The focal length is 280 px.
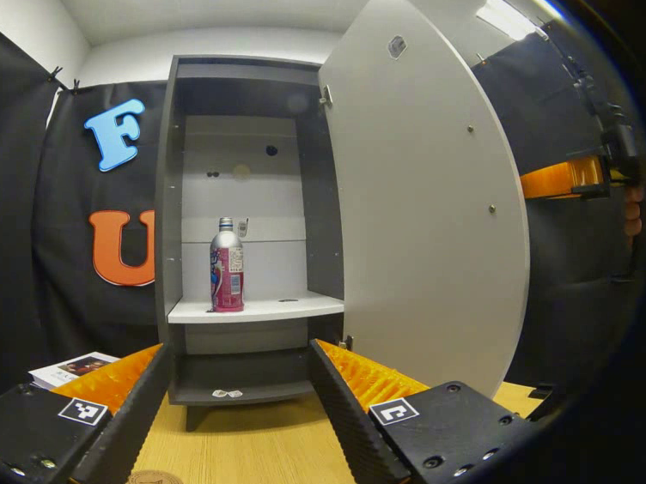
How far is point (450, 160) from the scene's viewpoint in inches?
11.40

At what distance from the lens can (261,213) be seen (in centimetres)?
75.7

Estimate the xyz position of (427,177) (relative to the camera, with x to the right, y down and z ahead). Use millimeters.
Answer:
(140, -90, 333)

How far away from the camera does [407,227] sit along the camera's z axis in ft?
1.252

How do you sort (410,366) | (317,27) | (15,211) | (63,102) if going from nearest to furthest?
(410,366)
(15,211)
(63,102)
(317,27)

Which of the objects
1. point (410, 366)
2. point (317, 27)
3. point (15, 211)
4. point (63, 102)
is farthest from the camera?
point (317, 27)

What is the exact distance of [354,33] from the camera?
391 mm

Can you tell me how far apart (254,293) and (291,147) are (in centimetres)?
51.8

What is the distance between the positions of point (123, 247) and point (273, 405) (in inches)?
28.79

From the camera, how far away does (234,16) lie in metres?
1.275

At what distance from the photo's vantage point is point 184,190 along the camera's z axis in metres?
0.672

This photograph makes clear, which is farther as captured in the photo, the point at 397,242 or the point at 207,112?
the point at 207,112

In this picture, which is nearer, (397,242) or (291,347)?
(397,242)

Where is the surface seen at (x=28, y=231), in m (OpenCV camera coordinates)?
(-0.977, -0.020, 0.527)

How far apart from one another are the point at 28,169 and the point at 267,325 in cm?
104.9

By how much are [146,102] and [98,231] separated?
66.2 centimetres

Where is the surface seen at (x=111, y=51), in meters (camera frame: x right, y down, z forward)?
(-1.328, -1.514, 1.011)

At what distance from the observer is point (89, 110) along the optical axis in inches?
27.85

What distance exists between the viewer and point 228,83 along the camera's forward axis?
0.514 metres

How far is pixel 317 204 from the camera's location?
70.3 cm

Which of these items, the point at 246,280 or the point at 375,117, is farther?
the point at 246,280

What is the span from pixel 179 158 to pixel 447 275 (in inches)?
25.66

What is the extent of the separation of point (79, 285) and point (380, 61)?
3.574 feet
